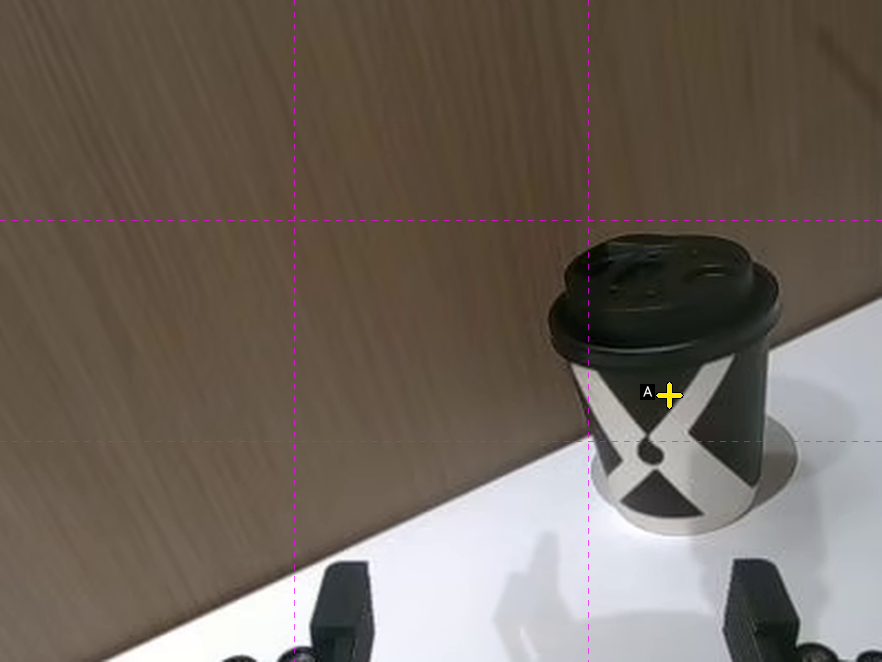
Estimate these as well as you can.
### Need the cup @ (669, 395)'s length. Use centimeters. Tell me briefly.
Along its longest axis, the cup @ (669, 395) measures 12.2cm.

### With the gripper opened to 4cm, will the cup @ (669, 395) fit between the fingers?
No

